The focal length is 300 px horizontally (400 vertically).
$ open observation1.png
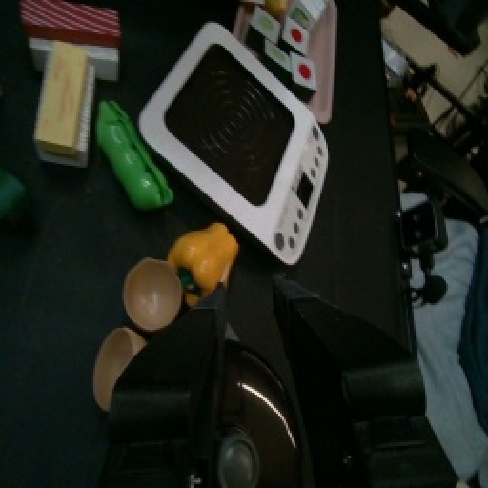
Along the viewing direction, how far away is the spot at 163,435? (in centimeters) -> 6.9
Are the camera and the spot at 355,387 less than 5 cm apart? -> No
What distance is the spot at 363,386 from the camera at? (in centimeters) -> 7.1
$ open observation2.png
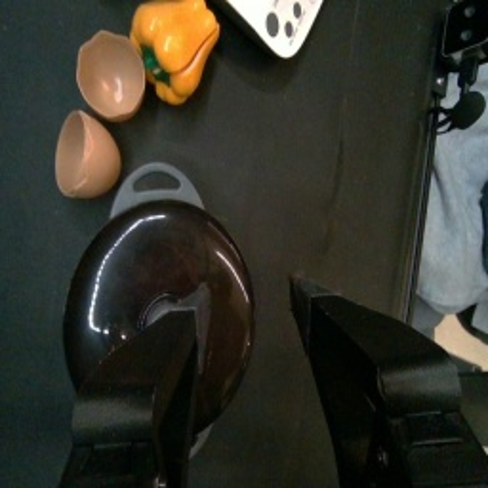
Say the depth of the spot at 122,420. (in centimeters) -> 6.8
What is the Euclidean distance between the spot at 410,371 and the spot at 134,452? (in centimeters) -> 6.7
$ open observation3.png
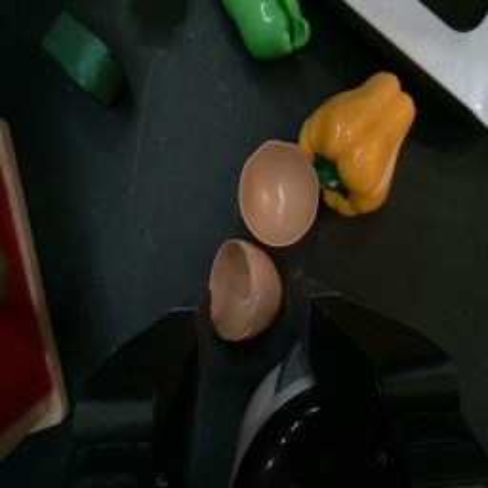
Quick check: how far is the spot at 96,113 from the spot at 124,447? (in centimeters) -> 15.6
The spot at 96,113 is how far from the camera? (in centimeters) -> 17.7
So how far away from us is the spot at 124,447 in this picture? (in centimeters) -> 6.9
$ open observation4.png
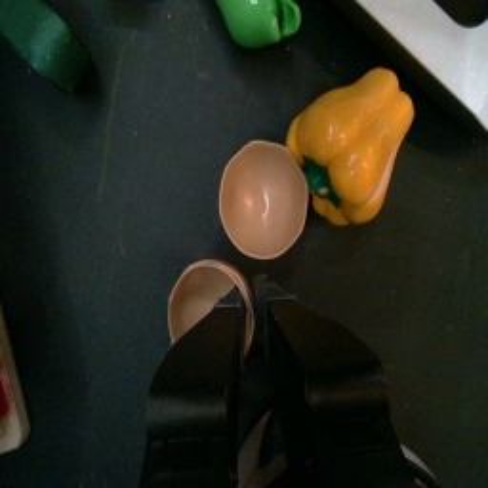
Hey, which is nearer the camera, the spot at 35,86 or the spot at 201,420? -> spot at 201,420
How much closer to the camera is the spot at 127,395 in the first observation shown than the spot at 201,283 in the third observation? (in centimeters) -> 11.3
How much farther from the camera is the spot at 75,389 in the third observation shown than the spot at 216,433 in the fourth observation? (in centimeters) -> 11.7
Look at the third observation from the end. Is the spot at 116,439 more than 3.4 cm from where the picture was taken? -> Yes
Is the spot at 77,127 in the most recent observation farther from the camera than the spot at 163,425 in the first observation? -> Yes
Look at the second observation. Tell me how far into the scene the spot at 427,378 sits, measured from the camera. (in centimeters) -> 7.2
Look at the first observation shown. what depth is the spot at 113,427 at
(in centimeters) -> 6.8
